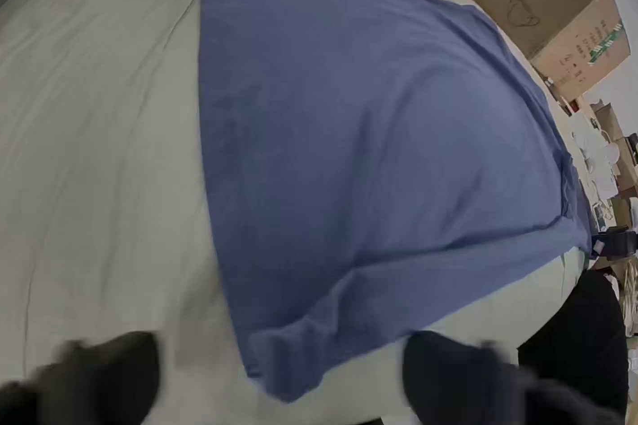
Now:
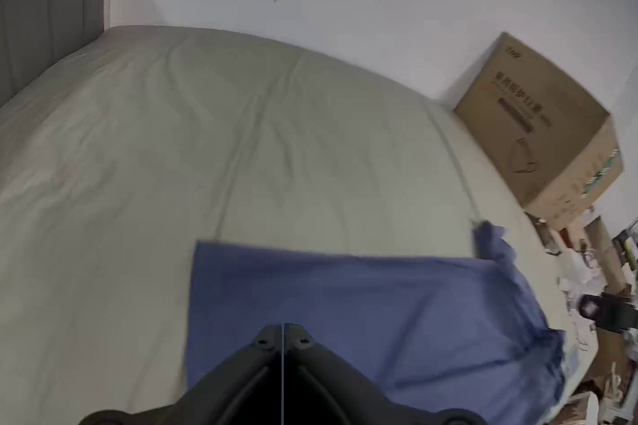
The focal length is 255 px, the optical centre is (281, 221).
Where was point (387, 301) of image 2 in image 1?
[386, 52]
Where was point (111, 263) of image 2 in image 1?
[78, 50]
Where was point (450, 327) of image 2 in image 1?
[467, 99]
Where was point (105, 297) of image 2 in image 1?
[70, 73]
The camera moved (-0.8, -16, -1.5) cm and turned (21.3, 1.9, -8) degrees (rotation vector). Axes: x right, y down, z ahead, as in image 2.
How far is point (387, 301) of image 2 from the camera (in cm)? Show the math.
Match in image 1: (386, 52)
Lens distortion: too large to triangulate
Estimated depth ≈ 27.1 cm
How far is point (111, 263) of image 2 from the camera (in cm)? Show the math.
Match in image 1: (78, 50)
Lens distortion: too large to triangulate
Estimated depth ≈ 21.2 cm
